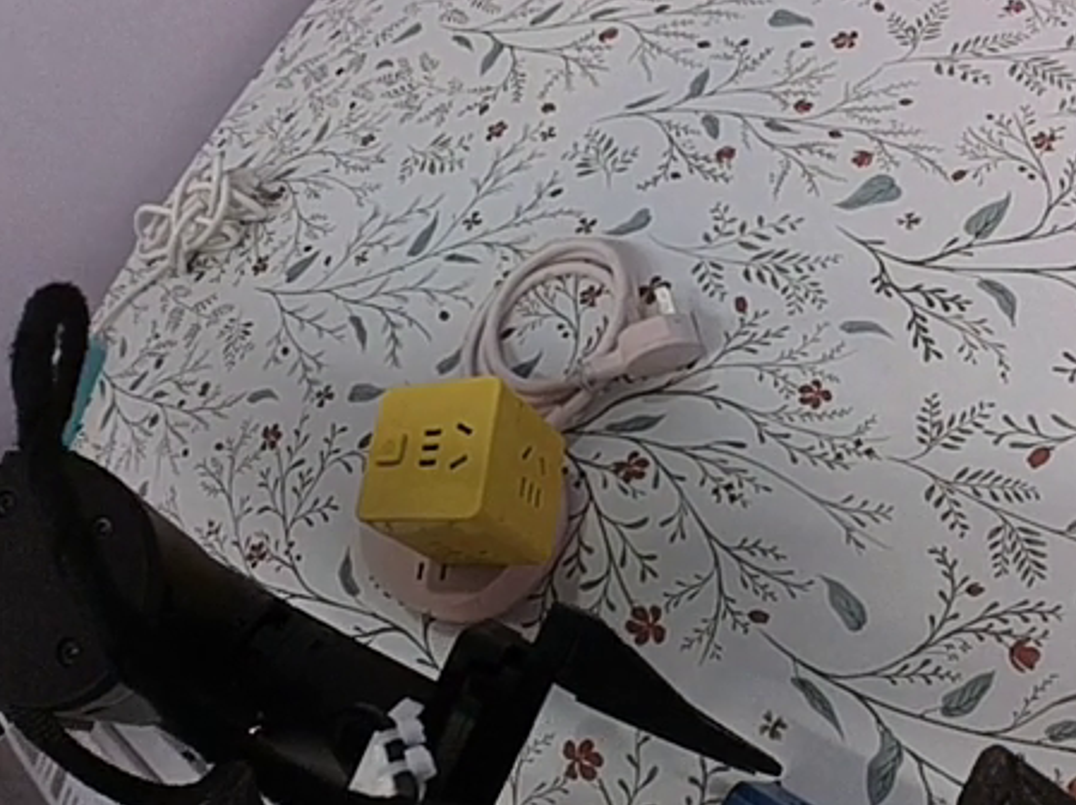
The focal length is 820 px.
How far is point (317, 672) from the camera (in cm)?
20.8
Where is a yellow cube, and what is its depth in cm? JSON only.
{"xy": [461, 477], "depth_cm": 29.6}
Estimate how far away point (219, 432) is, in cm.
50.6
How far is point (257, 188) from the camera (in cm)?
60.6
